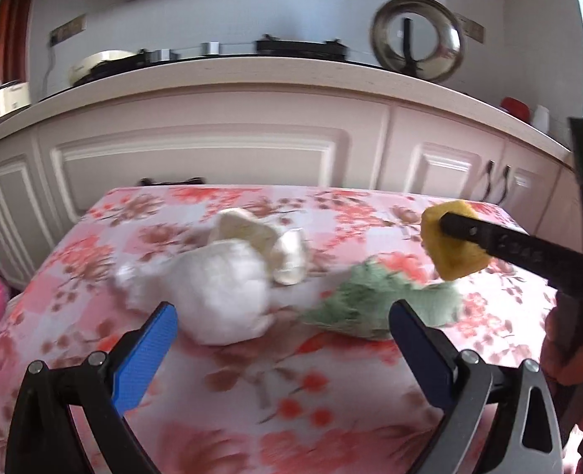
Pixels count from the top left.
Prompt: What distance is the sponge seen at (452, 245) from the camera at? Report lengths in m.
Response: 0.179 meters

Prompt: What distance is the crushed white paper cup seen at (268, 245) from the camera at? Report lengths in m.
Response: 0.221 meters

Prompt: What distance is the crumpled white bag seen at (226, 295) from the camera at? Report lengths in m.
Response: 0.151 meters

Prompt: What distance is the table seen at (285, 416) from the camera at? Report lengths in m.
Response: 0.136 meters

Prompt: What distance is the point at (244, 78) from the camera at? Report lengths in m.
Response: 0.303 meters

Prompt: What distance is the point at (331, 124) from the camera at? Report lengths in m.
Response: 0.372 meters

